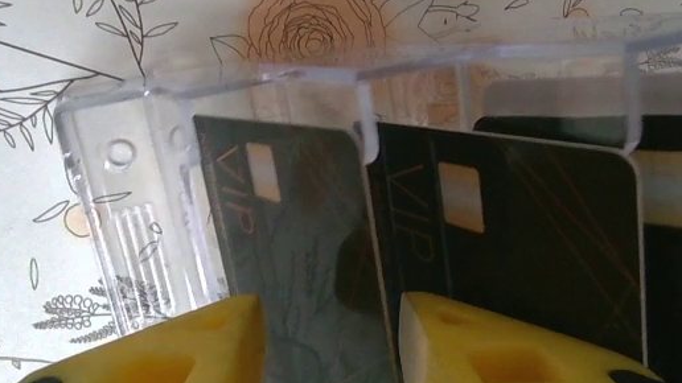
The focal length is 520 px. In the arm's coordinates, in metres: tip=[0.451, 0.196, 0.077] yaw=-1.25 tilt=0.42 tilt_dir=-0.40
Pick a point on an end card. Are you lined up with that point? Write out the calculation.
End card: at (290, 239)
Going straight down, the gripper lands at: (325, 306)
Offset right in the image ≈ -0.005 m
Offset up in the image ≈ 0.010 m
Image right, in the arm's axes = (cos(yaw), sin(yaw)) = (cos(-1.25), sin(-1.25)) = (0.315, -0.949)
Image up, in the arm's axes = (-sin(yaw), cos(yaw)) = (0.949, 0.315)
Move = offset right × image right + offset up × image up = -0.005 × (0.315, -0.949) + 0.010 × (0.949, 0.315) = (0.008, 0.008) m
Goal = tip + move = (0.451, 0.196) + (0.008, 0.008) = (0.459, 0.204) m
Distance to move = √(0.008² + 0.008²) = 0.011 m
Lined up (within 0.02 m)? 0.011 < 0.02, so yes
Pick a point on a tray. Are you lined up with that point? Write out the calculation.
Tray: at (138, 186)
Going straight down, the gripper lands at: (325, 306)
Offset right in the image ≈ -0.036 m
Offset up in the image ≈ 0.013 m
Image right, in the arm's axes = (cos(yaw), sin(yaw)) = (cos(-1.25), sin(-1.25)) = (0.315, -0.949)
Image up, in the arm's axes = (-sin(yaw), cos(yaw)) = (0.949, 0.315)
Move = offset right × image right + offset up × image up = -0.036 × (0.315, -0.949) + 0.013 × (0.949, 0.315) = (0.001, 0.038) m
Goal = tip + move = (0.451, 0.196) + (0.001, 0.038) = (0.452, 0.234) m
Distance to move = √(0.001² + 0.038²) = 0.038 m
Lined up (within 0.02 m)? 0.038 ≥ 0.02, so no
